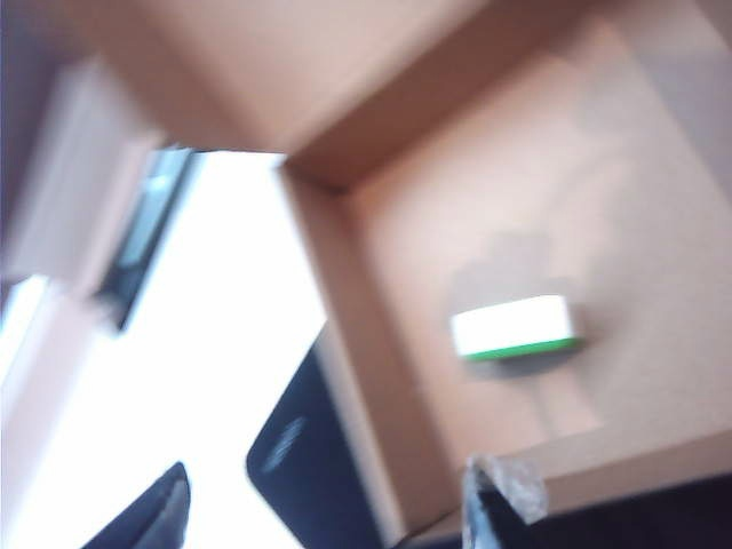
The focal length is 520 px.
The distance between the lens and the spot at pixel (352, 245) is 27.9 centimeters.
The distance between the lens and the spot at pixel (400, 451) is 22.8 centimeters.
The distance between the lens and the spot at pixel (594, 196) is 23.0 centimeters.
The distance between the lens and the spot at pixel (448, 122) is 26.8 centimeters.
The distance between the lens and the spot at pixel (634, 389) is 21.7 centimeters.
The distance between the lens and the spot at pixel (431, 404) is 26.4 centimeters.
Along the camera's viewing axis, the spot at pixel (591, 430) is 22.4 centimeters out.
